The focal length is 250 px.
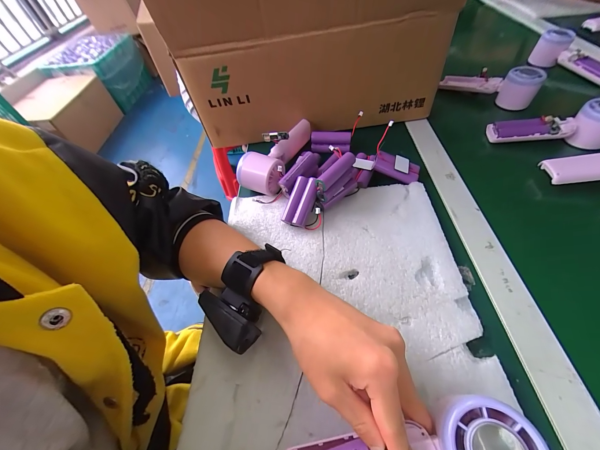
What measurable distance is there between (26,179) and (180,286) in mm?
982

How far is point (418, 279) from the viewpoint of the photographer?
0.280m

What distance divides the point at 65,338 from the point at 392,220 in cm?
32.5

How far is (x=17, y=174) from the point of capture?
185 millimetres

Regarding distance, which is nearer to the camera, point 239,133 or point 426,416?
point 426,416

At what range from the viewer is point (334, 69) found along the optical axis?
0.457 metres

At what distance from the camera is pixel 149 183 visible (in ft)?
0.877

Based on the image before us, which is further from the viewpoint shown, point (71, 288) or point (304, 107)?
point (304, 107)

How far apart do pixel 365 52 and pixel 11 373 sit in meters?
0.524

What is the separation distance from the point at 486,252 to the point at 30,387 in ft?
1.413

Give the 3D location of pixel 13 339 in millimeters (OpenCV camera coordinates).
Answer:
(-160, 64, 141)

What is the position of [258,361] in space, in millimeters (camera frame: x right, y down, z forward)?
(-40, 132, 244)

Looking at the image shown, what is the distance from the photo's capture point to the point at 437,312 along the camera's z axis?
0.254 meters

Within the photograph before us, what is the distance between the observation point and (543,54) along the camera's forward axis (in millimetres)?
554

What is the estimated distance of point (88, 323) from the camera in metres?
0.165

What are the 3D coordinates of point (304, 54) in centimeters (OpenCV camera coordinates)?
(0.7, -28.2, 41.9)

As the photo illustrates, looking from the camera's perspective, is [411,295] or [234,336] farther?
[411,295]

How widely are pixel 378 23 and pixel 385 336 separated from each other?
394 millimetres

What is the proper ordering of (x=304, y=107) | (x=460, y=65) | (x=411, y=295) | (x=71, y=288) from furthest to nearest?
(x=460, y=65)
(x=304, y=107)
(x=411, y=295)
(x=71, y=288)

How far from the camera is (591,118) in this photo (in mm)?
369

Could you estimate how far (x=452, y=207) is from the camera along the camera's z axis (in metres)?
0.350

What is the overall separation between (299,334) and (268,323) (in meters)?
0.080

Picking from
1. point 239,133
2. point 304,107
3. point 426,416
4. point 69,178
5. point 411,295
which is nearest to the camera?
point 426,416
